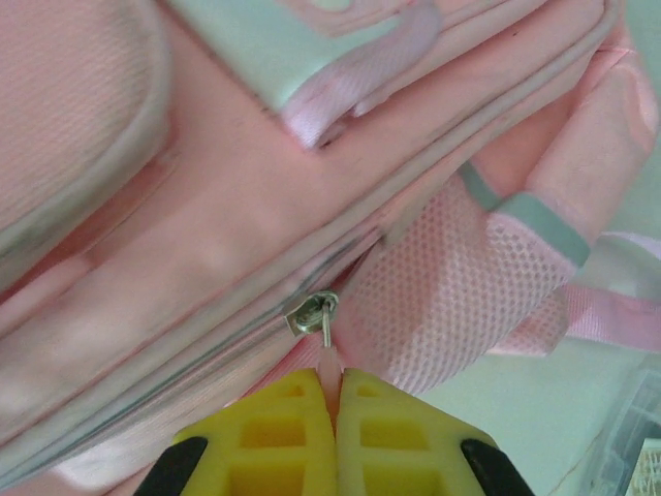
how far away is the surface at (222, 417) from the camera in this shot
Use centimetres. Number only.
7
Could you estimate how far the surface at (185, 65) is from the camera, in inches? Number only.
4
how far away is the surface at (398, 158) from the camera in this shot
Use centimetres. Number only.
11
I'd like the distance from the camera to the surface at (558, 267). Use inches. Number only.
5
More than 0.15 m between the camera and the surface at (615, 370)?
yes
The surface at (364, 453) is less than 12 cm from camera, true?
yes
